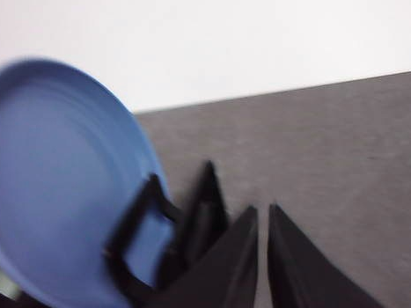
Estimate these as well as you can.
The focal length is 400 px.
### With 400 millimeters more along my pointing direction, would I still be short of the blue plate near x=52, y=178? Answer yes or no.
No

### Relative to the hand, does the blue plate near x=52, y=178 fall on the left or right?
Left

